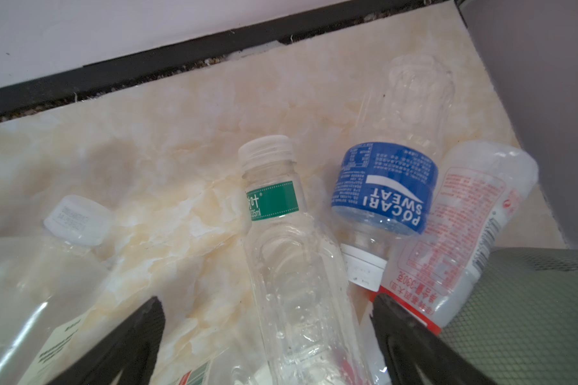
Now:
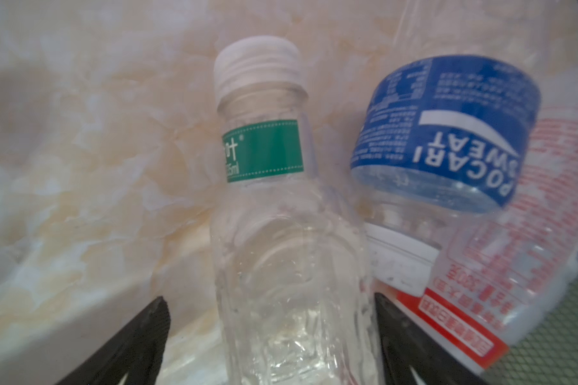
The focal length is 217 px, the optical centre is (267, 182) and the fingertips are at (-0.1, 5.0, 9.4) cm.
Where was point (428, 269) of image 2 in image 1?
[380, 273]
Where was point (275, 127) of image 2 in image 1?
[280, 186]
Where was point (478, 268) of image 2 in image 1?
[415, 273]
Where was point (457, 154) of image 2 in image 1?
[386, 201]
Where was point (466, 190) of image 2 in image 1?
[393, 222]
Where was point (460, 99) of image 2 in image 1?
[387, 169]
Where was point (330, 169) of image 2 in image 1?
[319, 206]
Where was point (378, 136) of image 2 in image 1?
[344, 188]
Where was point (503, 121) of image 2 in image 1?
[411, 182]
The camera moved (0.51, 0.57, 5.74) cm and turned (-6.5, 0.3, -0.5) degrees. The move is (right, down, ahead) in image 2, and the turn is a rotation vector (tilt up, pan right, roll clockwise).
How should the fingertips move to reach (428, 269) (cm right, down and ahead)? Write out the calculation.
Same point in image 1: (380, 273)
Lens distortion: small
Corrected for the turn = (380, 273) rotated by (6.5, -0.3, 0.5) degrees = (373, 246)
Shift in x = 373 - 428 = -55 px
Pixels from centre = 373 - 267 = 106 px
Depth = (focal length · move right - pixels from centre · move ahead) / shift = (217 · 0.51 - 106 · 5.74) / (-55) = (110.67 - 608.44) / (-55) = -497.77 / (-55) = 9.1 cm
Right of the camera ≈ 6.7 cm
Down from the camera ≈ 3.4 cm
From the fingertips = (right, down, depth) - fingertips = (6.7, 3.4, 9.1) - (-0.1, 5.0, 9.4) = (6.8, -1.6, -0.3) cm
Between the fingers? no
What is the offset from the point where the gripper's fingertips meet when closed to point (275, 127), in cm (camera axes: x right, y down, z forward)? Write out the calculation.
Same point in image 1: (280, 186)
Lens distortion: small, but non-square pixels can throw off triangulation
Depth by eye ≈ 8.1 cm
Right of the camera = (x - centre x) · depth / focal length = (275 - 267) · 8.1 / 217 = 0.3 cm
Down from the camera = (y - centre y) · depth / focal length = (127 - 182) · 8.1 / 217 = -2.1 cm
From the fingertips = (right, down, depth) - fingertips = (0.3, -2.1, 8.1) - (-0.1, 5.0, 9.4) = (0.4, -7.1, -1.3) cm
Between the fingers? no
